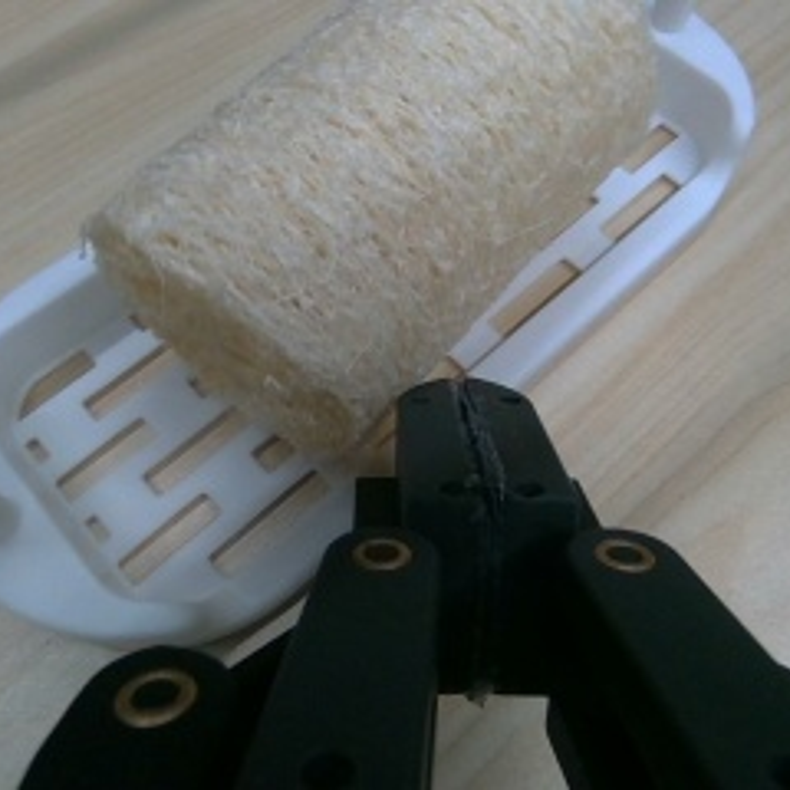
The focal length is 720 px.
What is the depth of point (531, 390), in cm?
12.9
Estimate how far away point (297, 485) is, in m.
0.120
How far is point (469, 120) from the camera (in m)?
0.097
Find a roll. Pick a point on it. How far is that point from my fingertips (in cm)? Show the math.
Where the fingertips would meet: at (456, 442), depth ≈ 11.4 cm
Roll: at (406, 199), depth ≈ 9.4 cm
Forward = object depth − fingertip depth = 9.4 − 11.4 = -2.0 cm
Right of the fingertips ≈ -0.8 cm
Down from the fingertips ≈ -3.3 cm
Distance = √(forward² + right² + down²) = √((-2.0)² + (-0.8)² + (-3.3)²) = 3.9 cm
